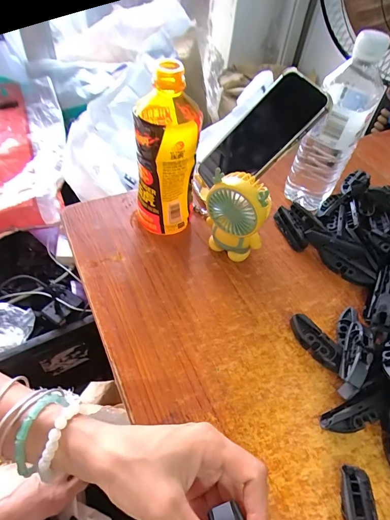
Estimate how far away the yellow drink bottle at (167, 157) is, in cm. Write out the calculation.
Opposite edges: (167, 59), (167, 235)
Real span ≈ 20.0 cm
Apparent span = 235 − 59 = 176 px
Focal length ≈ 340 px
Depth = focal length × real span ÷ apparent span = 340 × 20.0 ÷ 176 = 38.6 cm
